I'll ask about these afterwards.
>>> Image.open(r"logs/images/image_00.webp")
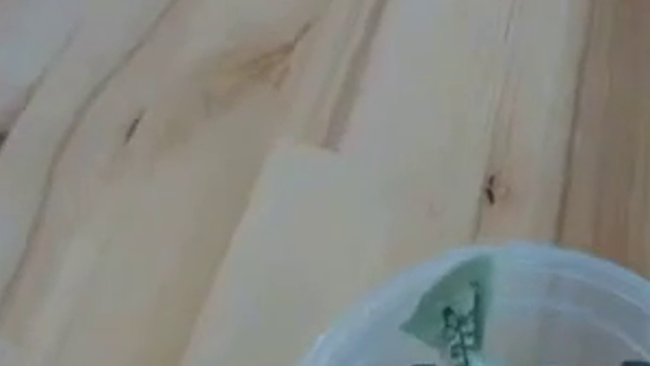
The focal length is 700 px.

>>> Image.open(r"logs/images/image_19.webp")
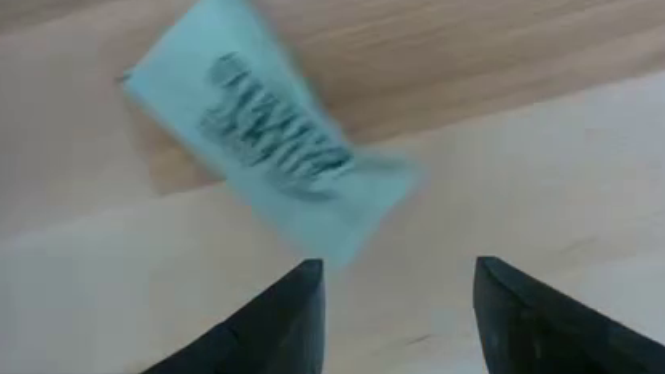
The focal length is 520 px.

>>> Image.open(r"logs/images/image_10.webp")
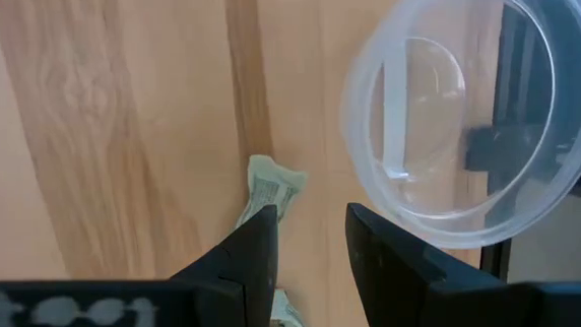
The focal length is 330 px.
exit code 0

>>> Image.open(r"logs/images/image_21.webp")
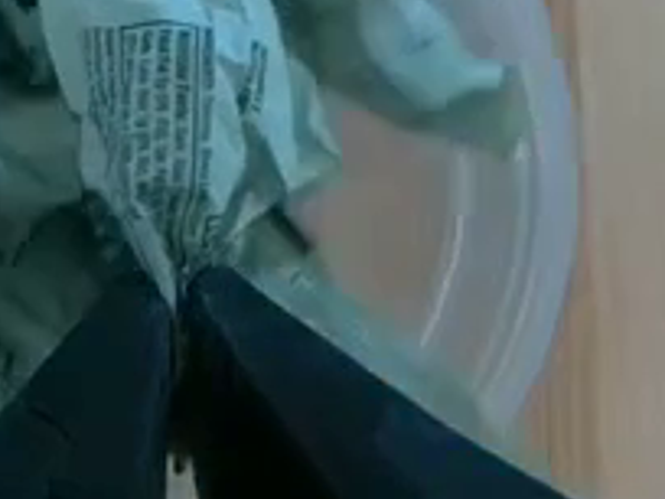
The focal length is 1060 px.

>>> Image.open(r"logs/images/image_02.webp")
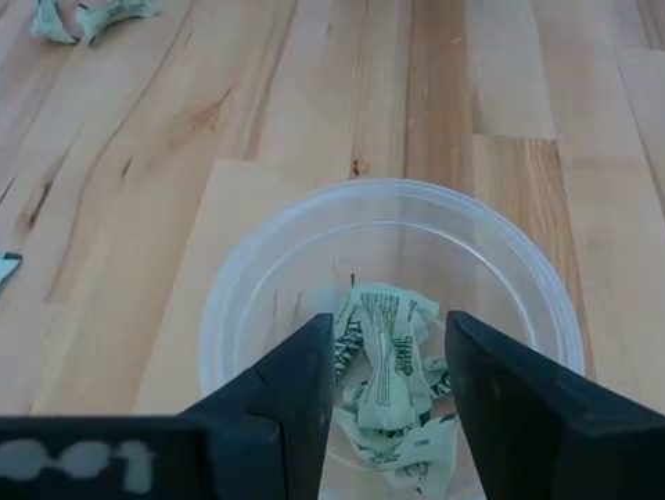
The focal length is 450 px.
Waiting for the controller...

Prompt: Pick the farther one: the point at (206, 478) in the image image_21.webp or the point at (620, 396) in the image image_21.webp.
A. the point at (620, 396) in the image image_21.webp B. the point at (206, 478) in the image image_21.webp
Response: A

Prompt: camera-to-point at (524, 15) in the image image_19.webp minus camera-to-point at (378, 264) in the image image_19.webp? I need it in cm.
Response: -2.1 centimetres

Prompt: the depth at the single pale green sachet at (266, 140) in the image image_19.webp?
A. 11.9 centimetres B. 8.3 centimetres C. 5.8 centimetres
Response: A

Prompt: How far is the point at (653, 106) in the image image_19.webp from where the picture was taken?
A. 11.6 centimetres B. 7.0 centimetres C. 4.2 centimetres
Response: A

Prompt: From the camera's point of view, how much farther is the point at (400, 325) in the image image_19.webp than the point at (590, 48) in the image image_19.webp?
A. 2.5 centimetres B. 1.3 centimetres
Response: A

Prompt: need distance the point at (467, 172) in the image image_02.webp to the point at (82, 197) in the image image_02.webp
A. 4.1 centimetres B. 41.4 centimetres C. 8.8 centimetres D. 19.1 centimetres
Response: D

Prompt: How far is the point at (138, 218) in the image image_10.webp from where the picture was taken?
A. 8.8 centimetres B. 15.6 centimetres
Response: B

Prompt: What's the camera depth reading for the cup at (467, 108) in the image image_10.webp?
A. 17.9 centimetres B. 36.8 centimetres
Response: A

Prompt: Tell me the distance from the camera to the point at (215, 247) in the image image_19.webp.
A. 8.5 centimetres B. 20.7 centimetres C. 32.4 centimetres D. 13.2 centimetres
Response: D

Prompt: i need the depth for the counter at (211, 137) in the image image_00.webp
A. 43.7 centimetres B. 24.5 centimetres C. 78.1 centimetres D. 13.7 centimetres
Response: B

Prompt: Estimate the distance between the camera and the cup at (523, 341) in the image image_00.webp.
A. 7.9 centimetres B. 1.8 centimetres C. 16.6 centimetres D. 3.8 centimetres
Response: C

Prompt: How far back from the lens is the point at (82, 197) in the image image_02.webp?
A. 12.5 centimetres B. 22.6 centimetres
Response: B

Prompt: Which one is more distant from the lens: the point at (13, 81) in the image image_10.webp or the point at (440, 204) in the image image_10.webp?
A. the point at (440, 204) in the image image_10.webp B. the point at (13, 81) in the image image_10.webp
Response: A

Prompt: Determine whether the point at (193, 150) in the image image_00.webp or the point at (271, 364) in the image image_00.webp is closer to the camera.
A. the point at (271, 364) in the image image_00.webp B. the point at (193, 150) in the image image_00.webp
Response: A

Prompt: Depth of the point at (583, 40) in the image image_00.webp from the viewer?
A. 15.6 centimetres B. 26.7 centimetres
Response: B

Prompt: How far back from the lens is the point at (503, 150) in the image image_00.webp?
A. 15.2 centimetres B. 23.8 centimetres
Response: B

